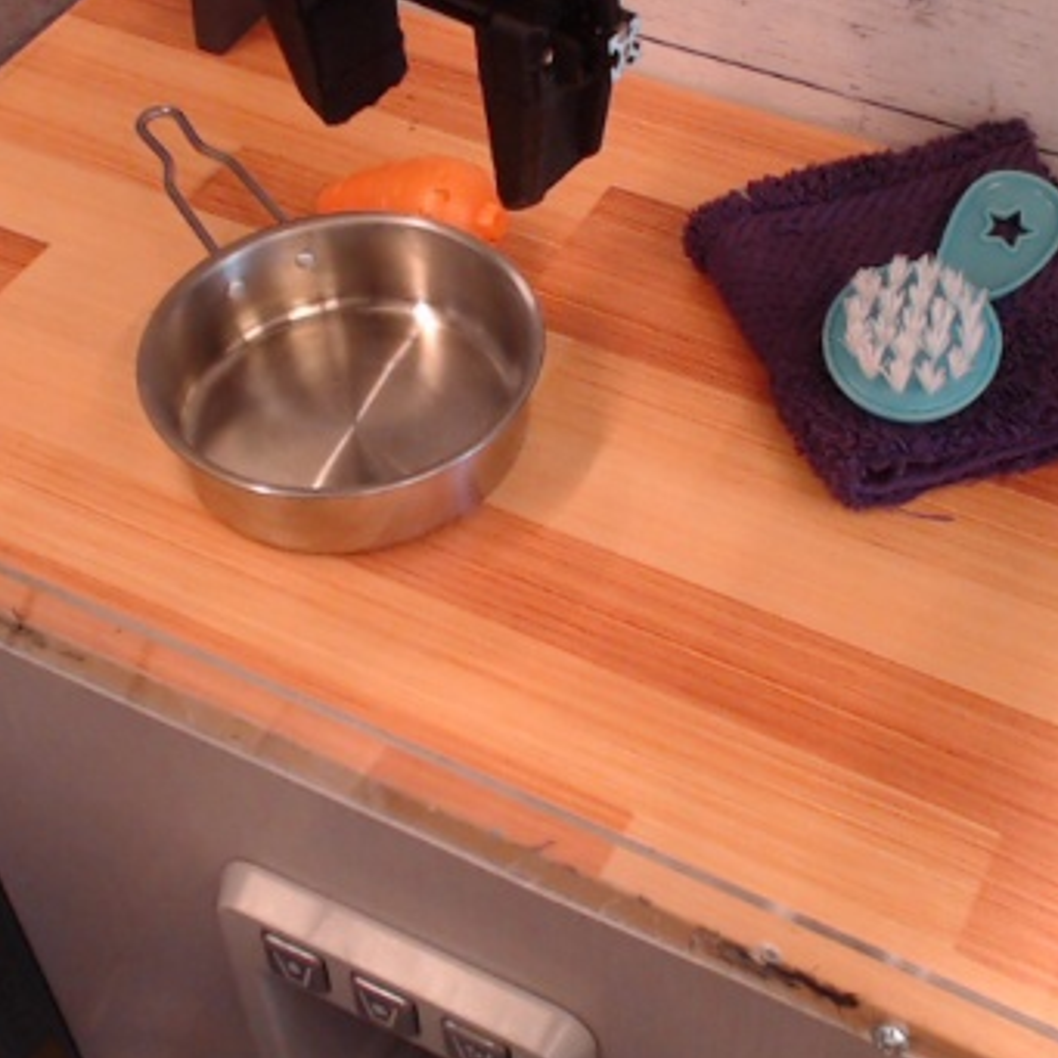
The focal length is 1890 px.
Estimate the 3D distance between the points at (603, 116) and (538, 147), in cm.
2.4
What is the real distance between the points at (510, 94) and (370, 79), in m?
0.068
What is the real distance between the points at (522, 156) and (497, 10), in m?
0.031
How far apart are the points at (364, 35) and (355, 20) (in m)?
0.006
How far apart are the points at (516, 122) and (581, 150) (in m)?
0.030
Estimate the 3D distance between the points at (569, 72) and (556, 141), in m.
0.026
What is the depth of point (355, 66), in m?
0.418
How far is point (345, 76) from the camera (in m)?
0.417
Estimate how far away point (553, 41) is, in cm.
35.7
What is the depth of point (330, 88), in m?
0.414
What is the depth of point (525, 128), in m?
0.370
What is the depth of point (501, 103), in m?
0.370
